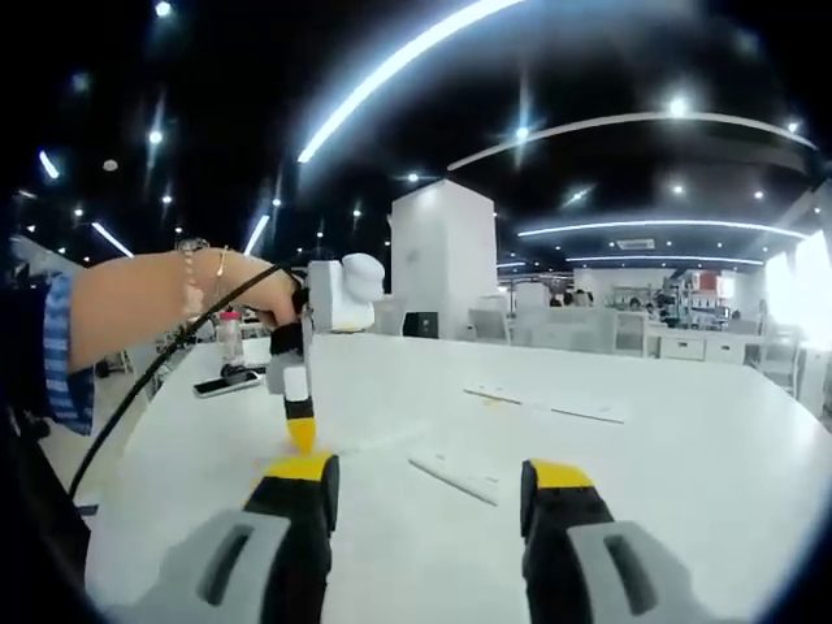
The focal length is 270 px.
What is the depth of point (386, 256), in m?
4.39
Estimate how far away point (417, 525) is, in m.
0.15
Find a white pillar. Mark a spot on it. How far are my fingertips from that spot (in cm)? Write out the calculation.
Where the fingertips would meet: pixel (448, 442), depth ≈ 12.8 cm
White pillar: pixel (443, 241), depth ≈ 302.7 cm
Forward = object depth − fingertip depth = 302.7 − 12.8 = 289.9 cm
Right of the fingertips ≈ 19.6 cm
Down from the fingertips ≈ -108.9 cm
Straight-line distance = √(forward² + right² + down²) = √(289.9² + 19.6² + (-108.9)²) = 310.3 cm
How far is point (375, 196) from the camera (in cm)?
349.8
